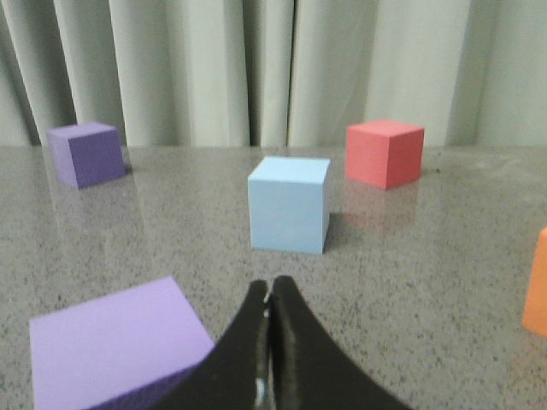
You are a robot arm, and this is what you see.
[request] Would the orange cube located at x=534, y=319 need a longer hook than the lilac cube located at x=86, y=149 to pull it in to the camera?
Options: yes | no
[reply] no
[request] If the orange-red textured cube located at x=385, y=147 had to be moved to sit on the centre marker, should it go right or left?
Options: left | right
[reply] left
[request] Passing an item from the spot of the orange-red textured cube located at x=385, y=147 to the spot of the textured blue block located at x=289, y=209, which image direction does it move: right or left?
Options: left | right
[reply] left
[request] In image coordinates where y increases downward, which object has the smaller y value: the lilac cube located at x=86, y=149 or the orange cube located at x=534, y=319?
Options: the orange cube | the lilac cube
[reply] the lilac cube
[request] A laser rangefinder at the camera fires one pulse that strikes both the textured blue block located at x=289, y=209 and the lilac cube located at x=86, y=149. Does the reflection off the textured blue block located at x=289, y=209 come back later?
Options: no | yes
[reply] no
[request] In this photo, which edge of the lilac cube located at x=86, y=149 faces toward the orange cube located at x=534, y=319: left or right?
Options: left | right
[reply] right
